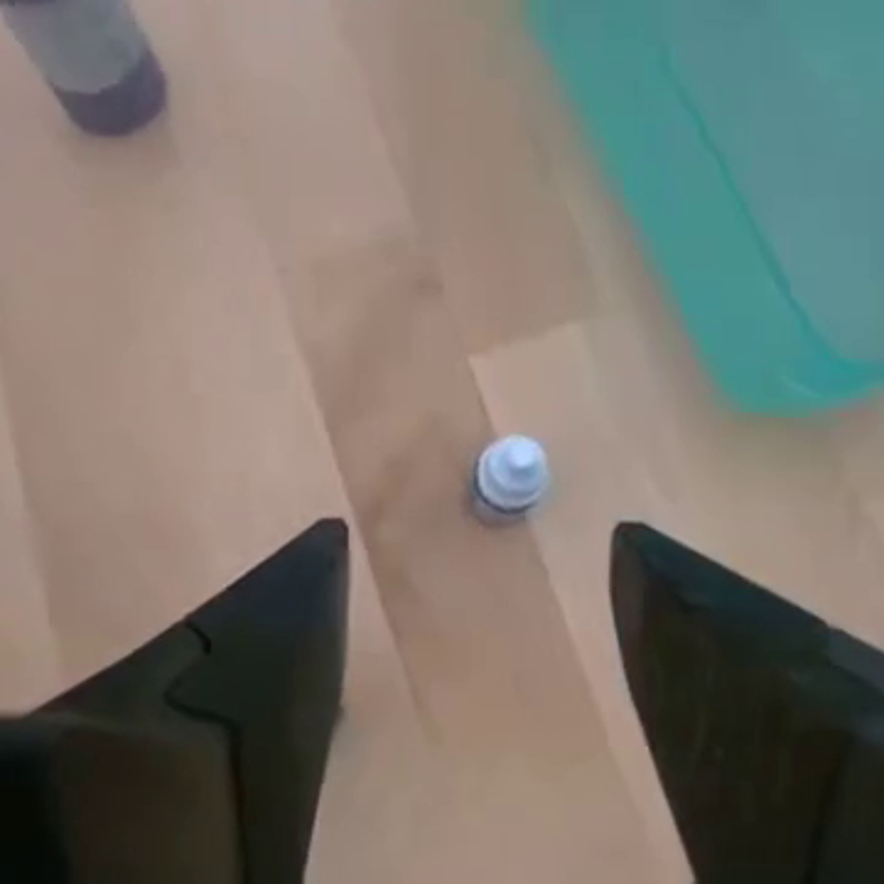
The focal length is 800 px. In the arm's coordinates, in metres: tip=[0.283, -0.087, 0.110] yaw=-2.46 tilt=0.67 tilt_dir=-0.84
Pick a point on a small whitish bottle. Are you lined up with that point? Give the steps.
Small whitish bottle: at (514, 465)
Spot straight below the gripper: (459, 637)
Error right in the image ≈ 0.013 m
Error up in the image ≈ 0.038 m
Image right, in the arm's axes = (cos(yaw), sin(yaw)) = (cos(-2.46), sin(-2.46)) = (-0.777, -0.630)
Image up, in the arm's axes = (-sin(yaw), cos(yaw)) = (0.630, -0.777)
Move = error right × image right + error up × image up = 0.013 × (-0.777, -0.630) + 0.038 × (0.630, -0.777) = (0.014, -0.038) m
New position = tip + move = (0.283, -0.087) + (0.014, -0.038) = (0.297, -0.125) m
Length of the move = √(0.014² + (-0.038)²) = 0.040 m
Lined up (within 0.02 m)? 0.040 ≥ 0.02, so no
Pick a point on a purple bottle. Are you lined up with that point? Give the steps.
Purple bottle: at (82, 38)
Spot straight below the gripper: (459, 637)
Error right in the image ≈ -0.108 m
Error up in the image ≈ 0.166 m
Image right, in the arm's axes = (cos(yaw), sin(yaw)) = (cos(-2.46), sin(-2.46)) = (-0.777, -0.630)
Image up, in the arm's axes = (-sin(yaw), cos(yaw)) = (0.630, -0.777)
Move = error right × image right + error up × image up = -0.108 × (-0.777, -0.630) + 0.166 × (0.630, -0.777) = (0.188, -0.061) m
New position = tip + move = (0.283, -0.087) + (0.188, -0.061) = (0.471, -0.148) m
Length of the move = √(0.188² + (-0.061)²) = 0.198 m
Lined up (within 0.02 m)? 0.198 ≥ 0.02, so no
